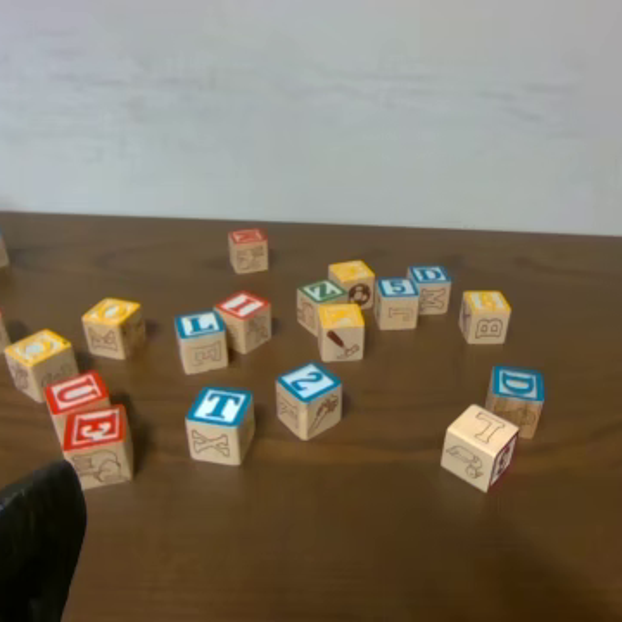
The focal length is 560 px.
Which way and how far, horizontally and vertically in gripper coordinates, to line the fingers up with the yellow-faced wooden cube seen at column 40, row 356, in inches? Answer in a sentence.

It's 7.8 inches left and 3.9 inches down in the gripper's frame.

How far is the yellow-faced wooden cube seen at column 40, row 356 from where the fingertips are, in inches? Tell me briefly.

approx 12.5 inches

